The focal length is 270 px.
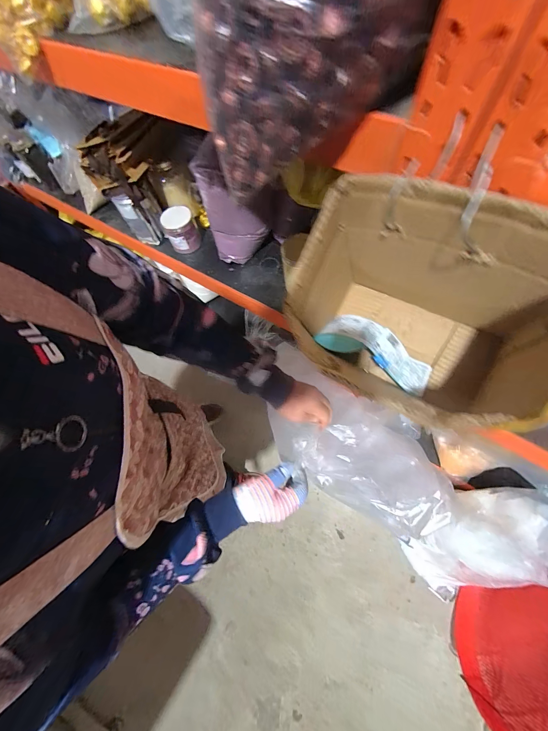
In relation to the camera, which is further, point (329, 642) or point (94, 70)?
point (329, 642)

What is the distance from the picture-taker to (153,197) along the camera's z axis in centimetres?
74.9

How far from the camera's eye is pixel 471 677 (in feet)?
2.704

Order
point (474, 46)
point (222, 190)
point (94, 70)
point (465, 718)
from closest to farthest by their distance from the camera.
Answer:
point (474, 46) < point (94, 70) < point (222, 190) < point (465, 718)

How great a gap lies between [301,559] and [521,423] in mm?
1110

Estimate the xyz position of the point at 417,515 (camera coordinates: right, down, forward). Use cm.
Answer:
(28.1, 29.3, 52.7)

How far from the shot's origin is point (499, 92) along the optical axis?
0.590 feet

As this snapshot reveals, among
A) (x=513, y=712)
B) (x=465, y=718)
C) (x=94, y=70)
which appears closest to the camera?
(x=94, y=70)

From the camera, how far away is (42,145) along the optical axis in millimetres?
902

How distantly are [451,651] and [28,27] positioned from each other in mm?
1777

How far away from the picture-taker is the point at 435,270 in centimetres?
28.0

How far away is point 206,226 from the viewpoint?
2.646 ft

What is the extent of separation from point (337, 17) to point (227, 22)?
0.077 m

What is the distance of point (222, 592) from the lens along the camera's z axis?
0.998 m

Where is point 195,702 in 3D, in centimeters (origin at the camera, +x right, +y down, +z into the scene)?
(-26.5, 113.4, 90.9)

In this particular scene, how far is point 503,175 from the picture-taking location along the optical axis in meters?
0.210

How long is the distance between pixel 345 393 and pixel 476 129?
47.9cm

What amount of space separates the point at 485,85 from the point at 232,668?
1.473 meters

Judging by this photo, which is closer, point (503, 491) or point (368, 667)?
point (503, 491)

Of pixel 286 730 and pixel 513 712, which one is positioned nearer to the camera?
pixel 513 712

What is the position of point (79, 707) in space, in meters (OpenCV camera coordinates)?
(-0.631, 1.111, 0.877)

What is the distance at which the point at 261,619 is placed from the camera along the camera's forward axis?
0.970 m

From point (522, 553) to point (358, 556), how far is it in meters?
0.529
